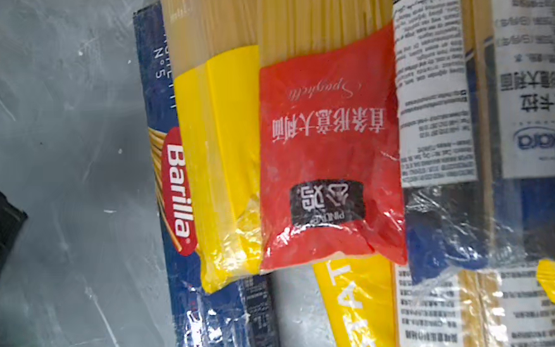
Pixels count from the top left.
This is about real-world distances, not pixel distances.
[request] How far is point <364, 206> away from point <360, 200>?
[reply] I'd say 0.4 cm.
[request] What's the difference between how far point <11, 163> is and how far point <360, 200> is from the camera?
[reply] About 30.4 cm.
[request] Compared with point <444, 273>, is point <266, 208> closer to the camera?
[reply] Nope.
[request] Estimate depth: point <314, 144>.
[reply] Depth: 21.6 cm.
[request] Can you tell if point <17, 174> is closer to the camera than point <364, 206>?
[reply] Nope.
